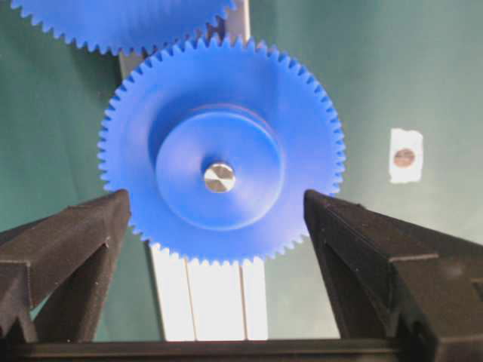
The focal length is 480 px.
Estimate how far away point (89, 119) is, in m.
0.26
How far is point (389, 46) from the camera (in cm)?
24.4
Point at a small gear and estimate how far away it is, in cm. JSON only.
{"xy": [222, 149], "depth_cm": 18.4}
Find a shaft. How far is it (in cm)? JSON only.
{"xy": [220, 178], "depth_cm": 18.4}
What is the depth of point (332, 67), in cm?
24.8
